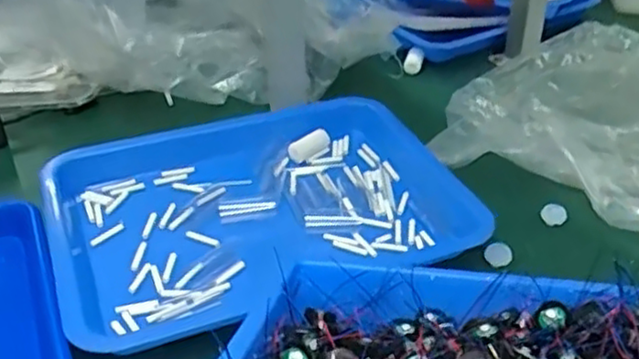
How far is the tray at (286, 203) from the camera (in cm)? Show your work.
Opposite edges: (57, 300), (493, 214)
Actual size ≈ 38.2 cm
Size in the image = sqrt((493 - 57)^2 + (300 - 214)^2) = 444 px
Focal length ≈ 690 px
Distance from the camera = focal length * actual size / size in the image = 690 * 38.2 / 444 = 59.4 cm
